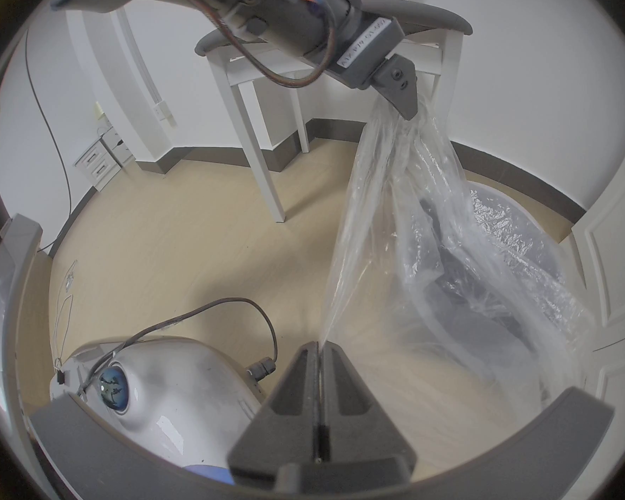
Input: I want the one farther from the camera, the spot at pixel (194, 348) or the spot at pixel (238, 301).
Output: The spot at pixel (238, 301)
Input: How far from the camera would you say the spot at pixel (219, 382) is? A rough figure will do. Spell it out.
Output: Five inches
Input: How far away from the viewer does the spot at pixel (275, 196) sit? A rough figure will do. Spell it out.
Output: Seventeen inches
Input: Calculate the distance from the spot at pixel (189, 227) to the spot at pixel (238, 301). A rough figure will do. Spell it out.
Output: Fifteen inches
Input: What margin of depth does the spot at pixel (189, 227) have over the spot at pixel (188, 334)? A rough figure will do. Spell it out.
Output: Eight inches
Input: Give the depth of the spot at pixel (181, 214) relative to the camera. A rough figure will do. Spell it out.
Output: Twenty-four inches
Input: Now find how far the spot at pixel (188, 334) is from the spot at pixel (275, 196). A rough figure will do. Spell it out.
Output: Sixteen inches
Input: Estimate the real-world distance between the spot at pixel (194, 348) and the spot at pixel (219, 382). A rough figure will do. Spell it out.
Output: Two inches
